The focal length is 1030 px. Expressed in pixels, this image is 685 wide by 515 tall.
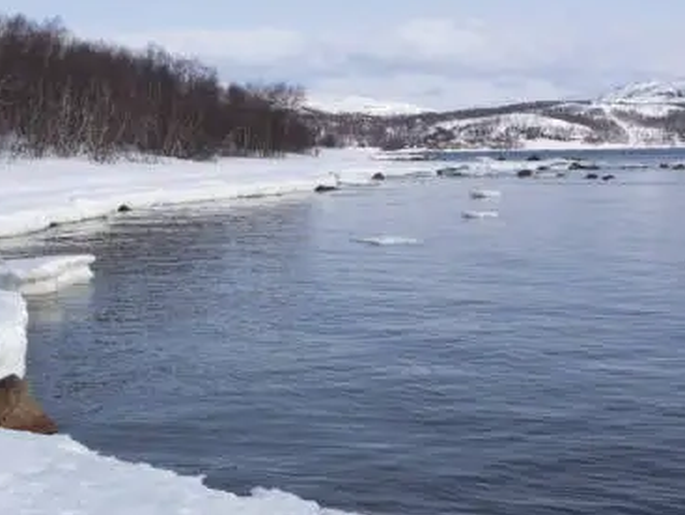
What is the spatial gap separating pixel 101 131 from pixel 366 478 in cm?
6864

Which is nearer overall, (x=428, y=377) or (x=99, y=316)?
(x=428, y=377)

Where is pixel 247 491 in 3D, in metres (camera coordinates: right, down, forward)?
(-0.96, 2.37, 10.29)

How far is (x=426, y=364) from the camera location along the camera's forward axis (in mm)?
16034

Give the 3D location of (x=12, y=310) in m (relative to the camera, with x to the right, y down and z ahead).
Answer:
(-5.03, 0.80, 15.36)

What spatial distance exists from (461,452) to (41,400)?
6000 millimetres

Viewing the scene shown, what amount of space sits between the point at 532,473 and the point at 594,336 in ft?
24.2

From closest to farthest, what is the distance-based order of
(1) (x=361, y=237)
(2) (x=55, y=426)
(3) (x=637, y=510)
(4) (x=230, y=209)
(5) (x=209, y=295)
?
(3) (x=637, y=510), (2) (x=55, y=426), (5) (x=209, y=295), (1) (x=361, y=237), (4) (x=230, y=209)

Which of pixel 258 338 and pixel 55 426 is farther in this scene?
pixel 258 338

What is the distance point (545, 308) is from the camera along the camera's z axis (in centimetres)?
2081

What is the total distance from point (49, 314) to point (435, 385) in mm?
9306

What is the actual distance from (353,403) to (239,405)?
153 cm

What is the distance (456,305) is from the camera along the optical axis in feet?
69.9

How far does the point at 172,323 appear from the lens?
19.8 metres

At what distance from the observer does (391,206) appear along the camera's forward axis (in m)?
51.6

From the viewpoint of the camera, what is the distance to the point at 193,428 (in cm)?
1272

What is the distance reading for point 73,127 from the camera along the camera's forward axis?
77004mm

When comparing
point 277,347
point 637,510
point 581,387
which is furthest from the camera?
point 277,347

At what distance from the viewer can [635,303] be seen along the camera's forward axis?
21445 mm

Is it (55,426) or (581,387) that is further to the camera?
(581,387)

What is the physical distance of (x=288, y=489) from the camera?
10.4 meters

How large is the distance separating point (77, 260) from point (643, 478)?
54.7 feet

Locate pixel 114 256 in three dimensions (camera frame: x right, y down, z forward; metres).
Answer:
(-6.62, -0.04, 29.61)
